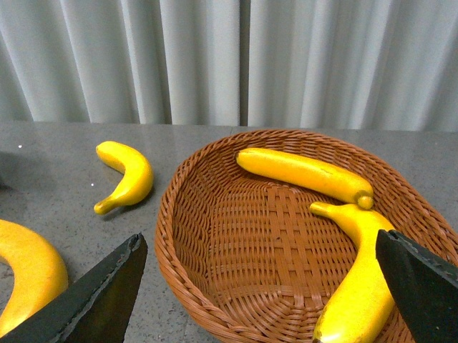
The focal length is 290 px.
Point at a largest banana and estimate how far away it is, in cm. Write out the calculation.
Location: (313, 174)
Edges: (239, 151), (373, 194)
Size in the image = √((373 − 239)² + (194 − 151)²) = 141 px
True size ≈ 17.9 cm
Distance from the camera = focal length × true size ÷ size in the image = 290 × 17.9 ÷ 141 = 36.8 cm
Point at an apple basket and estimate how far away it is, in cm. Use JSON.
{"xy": [253, 264], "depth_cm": 27.9}
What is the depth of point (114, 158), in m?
0.438
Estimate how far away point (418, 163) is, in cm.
48.4
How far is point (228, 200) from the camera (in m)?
0.373
